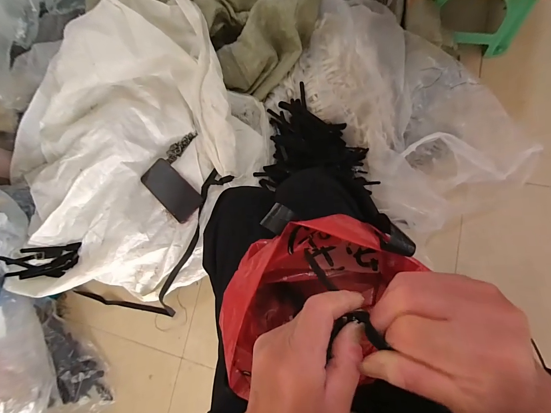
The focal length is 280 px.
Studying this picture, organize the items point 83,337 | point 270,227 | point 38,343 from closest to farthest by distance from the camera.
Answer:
point 270,227
point 38,343
point 83,337

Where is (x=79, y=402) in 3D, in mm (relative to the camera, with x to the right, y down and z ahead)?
(-507, 505, 708)

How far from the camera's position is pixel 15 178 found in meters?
0.858

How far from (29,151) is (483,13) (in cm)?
135.9

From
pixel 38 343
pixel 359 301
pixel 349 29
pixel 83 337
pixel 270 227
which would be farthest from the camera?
pixel 83 337

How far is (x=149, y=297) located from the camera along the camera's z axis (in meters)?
0.661

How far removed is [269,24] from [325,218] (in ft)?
1.839

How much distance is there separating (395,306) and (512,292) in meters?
0.691

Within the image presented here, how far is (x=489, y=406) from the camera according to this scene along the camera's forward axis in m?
0.130

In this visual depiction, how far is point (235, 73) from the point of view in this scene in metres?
0.680

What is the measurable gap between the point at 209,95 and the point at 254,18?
0.623ft

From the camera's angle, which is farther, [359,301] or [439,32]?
[439,32]

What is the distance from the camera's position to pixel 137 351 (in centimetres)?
74.9

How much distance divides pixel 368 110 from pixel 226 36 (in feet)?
1.243

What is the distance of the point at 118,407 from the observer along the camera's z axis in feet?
2.383

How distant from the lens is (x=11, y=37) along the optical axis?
86.8 centimetres

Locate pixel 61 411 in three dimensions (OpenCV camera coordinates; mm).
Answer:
(-529, 504, 673)

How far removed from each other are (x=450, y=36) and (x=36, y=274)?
1.161 metres

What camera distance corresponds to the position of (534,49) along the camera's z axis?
75.3 centimetres

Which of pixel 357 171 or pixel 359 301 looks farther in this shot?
pixel 357 171

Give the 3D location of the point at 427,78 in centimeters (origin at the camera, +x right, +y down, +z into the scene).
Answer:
(33.7, -28.6, 64.6)

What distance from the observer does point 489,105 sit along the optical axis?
61.6cm
